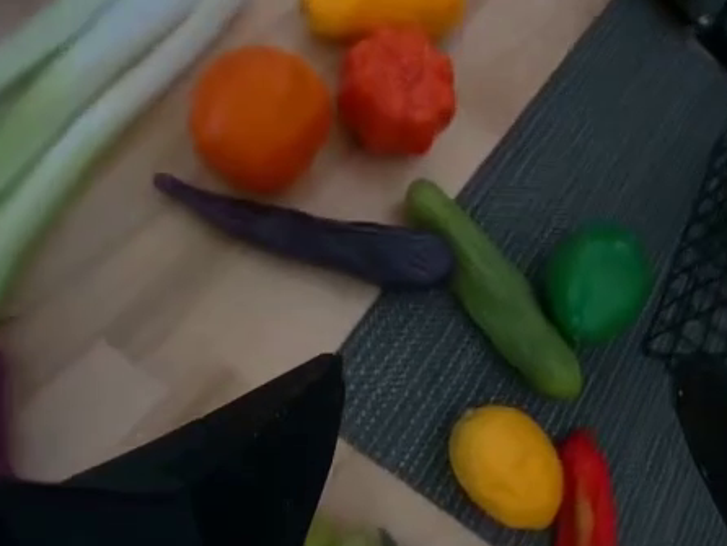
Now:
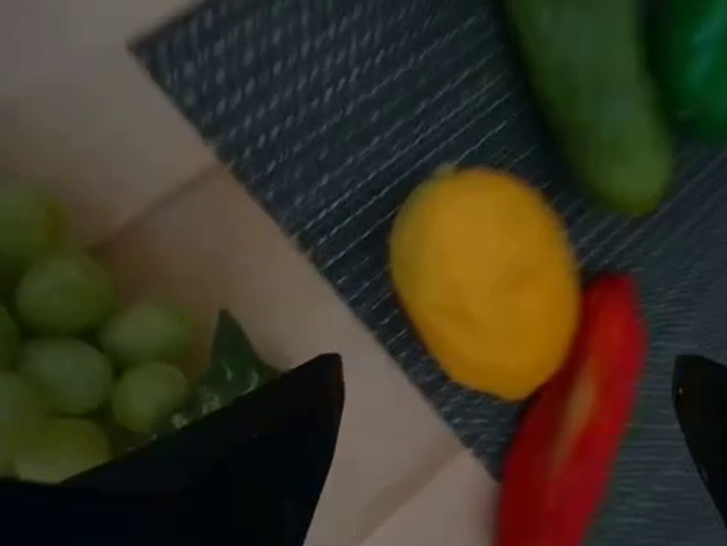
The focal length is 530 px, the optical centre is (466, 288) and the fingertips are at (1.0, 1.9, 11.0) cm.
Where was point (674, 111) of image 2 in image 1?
[570, 340]
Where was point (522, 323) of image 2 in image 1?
[535, 480]
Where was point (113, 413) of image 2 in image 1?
out of view
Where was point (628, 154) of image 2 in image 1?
[554, 373]
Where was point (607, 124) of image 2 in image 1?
[538, 361]
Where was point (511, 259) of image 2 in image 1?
[517, 450]
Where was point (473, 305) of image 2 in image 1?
[506, 479]
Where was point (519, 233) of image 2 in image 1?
[516, 436]
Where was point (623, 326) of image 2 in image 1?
[591, 462]
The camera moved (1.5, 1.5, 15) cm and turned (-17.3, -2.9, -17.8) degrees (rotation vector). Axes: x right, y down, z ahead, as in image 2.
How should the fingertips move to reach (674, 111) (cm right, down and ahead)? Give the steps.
Same point in image 1: (570, 340)
Lens distortion: small
Corrected for the turn = (570, 340) rotated by (17.3, 2.9, 17.8) degrees = (602, 215)
Disparity in y = 215 - 111 = 104 px
Pixels from centre = 215 - 288 = -73 px
Depth = (focal length * move down - pixels from centre * move ahead) / disparity = (530 * 1.5 - (-73) * 15) / 104 = (795 - (-1095)) / 104 = 1890 / 104 = 18.2 cm
Right of the camera = (x - centre x) * depth / focal length = (674 - 466) * 18.2 / 530 = 7.1 cm
Down from the camera = (y - centre y) * depth / focal length = (111 - 288) * 18.2 / 530 = -6.1 cm
Offset = (right, down, depth) - fingertips = (7.1, -6.1, 18.2) - (1.0, 1.9, 11.0) = (6.1, -8.0, 7.2) cm
Between the fingers? no
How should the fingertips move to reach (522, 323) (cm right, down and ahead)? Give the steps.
Same point in image 1: (535, 480)
Lens distortion: small
Corrected for the turn = (535, 480) rotated by (17.3, 2.9, 17.8) degrees = (522, 330)
Disparity in y = 330 - 323 = 7 px, too small to triangulate
Depth ≈ 15.3 cm
Right of the camera = (x - centre x) * depth / focal length = (522 - 466) * 15.3 / 530 = 1.6 cm
Down from the camera = (y - centre y) * depth / focal length = (323 - 288) * 15.3 / 530 = 1.0 cm
Offset = (right, down, depth) - fingertips = (1.6, 1.0, 15.3) - (1.0, 1.9, 11.0) = (0.6, -0.9, 4.3) cm
Between the fingers? no
